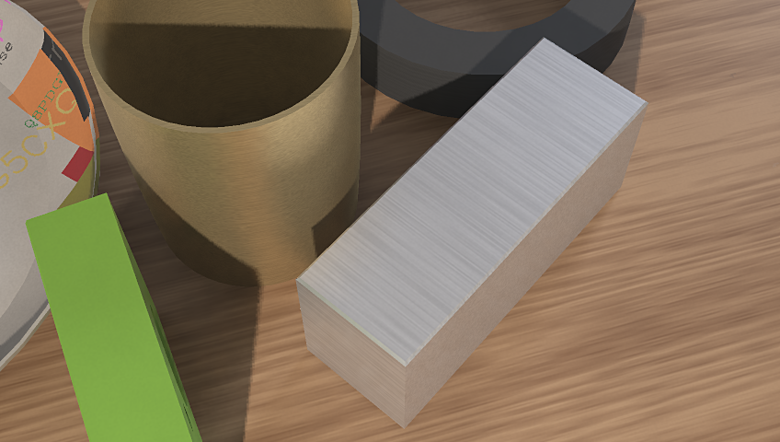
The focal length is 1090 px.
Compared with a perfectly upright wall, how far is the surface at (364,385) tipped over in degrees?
0
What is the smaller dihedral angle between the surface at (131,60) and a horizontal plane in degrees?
89
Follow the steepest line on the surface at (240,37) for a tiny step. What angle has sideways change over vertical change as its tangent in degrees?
2
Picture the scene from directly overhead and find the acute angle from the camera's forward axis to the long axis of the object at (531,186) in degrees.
41
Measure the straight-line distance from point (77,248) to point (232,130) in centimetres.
4.8
